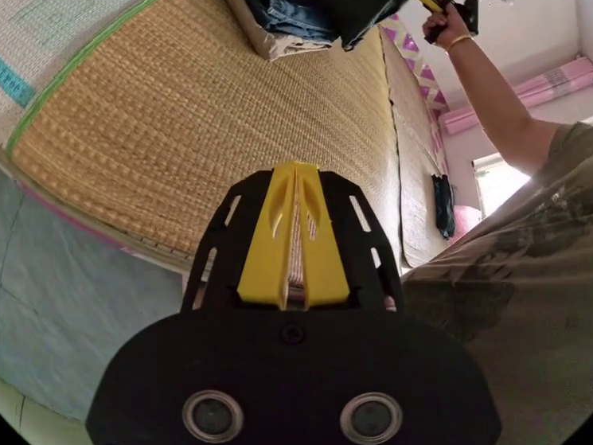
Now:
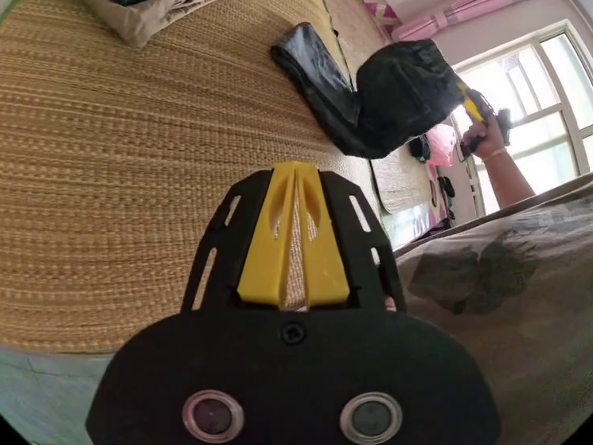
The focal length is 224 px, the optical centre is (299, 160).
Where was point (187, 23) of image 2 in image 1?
[295, 59]
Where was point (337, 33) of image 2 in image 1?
[392, 103]
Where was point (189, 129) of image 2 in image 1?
[285, 126]
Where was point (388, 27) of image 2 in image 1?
[437, 111]
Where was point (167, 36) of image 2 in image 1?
[282, 63]
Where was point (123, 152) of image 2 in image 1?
[243, 120]
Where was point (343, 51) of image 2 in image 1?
[394, 119]
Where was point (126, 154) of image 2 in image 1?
[244, 122]
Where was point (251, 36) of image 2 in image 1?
[332, 84]
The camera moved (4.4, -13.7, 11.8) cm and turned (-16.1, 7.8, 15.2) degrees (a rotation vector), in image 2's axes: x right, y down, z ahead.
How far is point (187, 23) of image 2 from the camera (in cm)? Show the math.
Match in image 1: (295, 59)
Lens distortion: too large to triangulate
Depth ≈ 36.7 cm
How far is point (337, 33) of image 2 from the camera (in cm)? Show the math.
Match in image 1: (392, 103)
Lens distortion: too large to triangulate
Depth ≈ 92.1 cm
